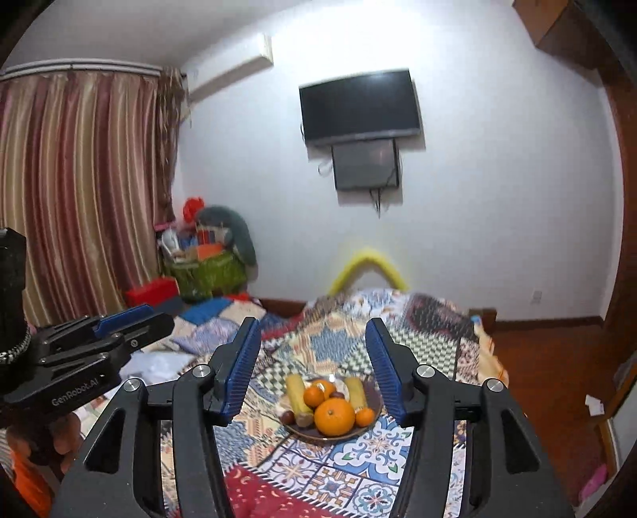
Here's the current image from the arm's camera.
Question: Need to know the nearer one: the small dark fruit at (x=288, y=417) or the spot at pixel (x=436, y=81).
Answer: small dark fruit at (x=288, y=417)

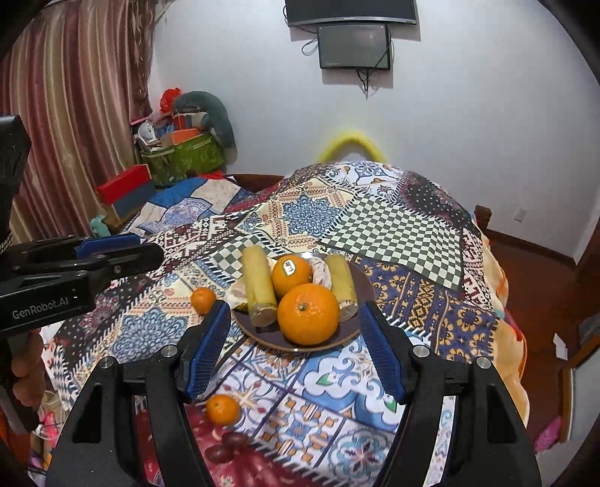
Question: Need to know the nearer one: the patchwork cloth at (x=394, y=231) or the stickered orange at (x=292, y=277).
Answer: stickered orange

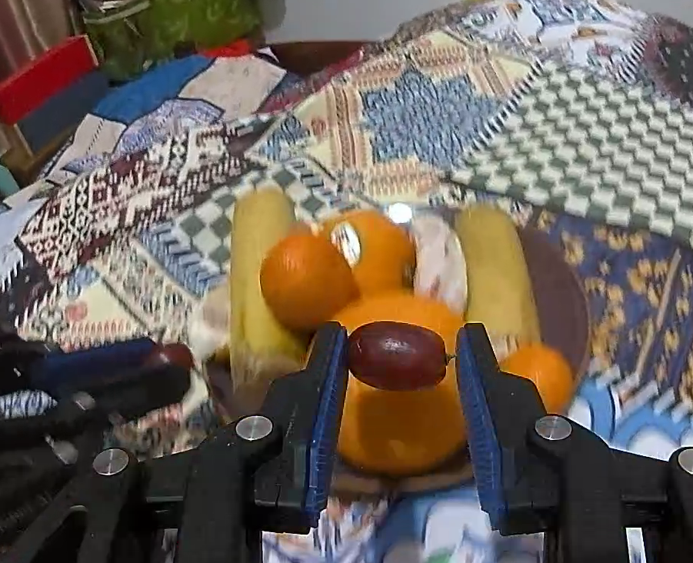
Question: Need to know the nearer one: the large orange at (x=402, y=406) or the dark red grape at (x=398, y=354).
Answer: dark red grape

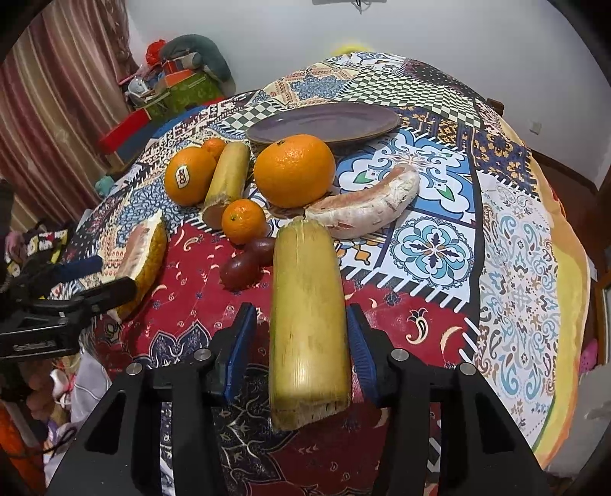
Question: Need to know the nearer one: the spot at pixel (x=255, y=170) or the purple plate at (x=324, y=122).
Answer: spot at pixel (x=255, y=170)

